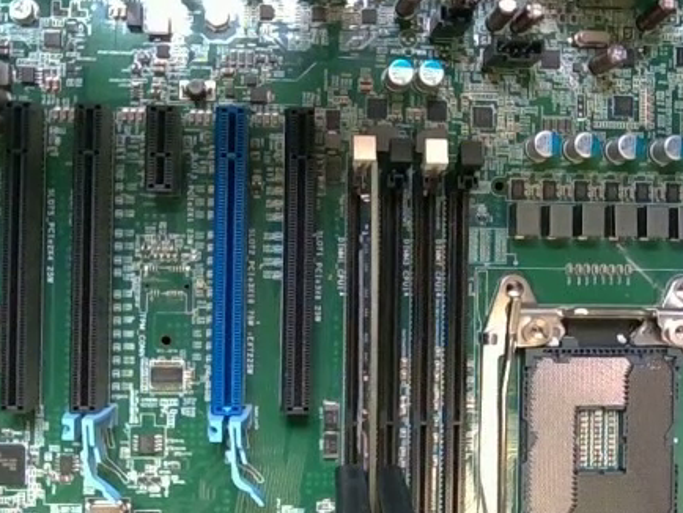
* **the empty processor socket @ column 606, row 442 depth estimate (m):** 0.20
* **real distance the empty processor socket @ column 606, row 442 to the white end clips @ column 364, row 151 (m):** 0.12
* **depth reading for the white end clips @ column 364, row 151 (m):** 0.17
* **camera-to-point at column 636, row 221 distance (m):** 0.20
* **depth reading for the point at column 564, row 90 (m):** 0.20
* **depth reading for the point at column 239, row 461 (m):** 0.18
